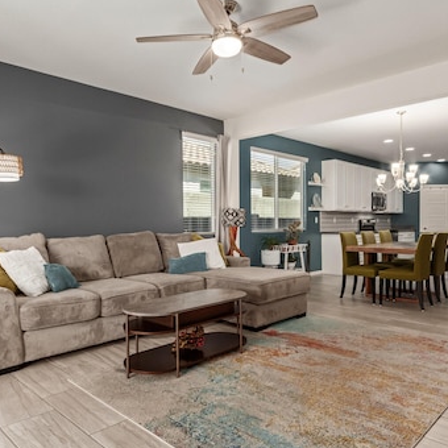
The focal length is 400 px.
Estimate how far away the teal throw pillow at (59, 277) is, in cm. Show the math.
Edges: (45, 277), (76, 277)
Physical size ≈ 27.1 cm
Size in the image = 76 − 45 = 31 px
Depth = focal length × physical size ÷ size in the image = 400 × 27.1 ÷ 31 = 349.7 cm
